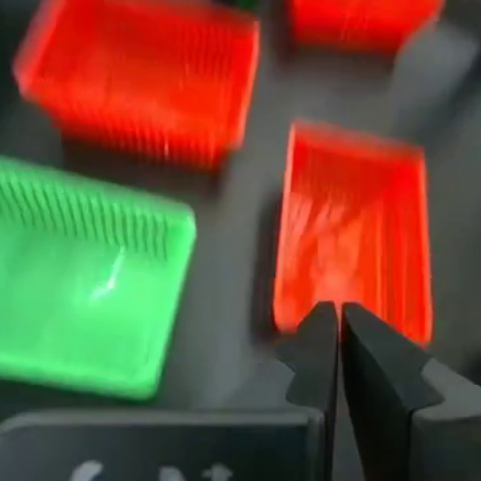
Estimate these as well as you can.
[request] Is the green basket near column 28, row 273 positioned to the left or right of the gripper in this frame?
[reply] left
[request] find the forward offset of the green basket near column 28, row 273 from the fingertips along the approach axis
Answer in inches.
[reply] ~7.0 inches
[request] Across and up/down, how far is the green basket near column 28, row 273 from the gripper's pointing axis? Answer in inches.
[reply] left: 7.9 inches, down: 2.6 inches
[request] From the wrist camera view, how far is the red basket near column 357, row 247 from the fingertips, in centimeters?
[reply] ~26.7 centimeters
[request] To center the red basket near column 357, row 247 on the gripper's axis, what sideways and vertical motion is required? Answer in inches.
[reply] right: 1.5 inches, down: 2.9 inches
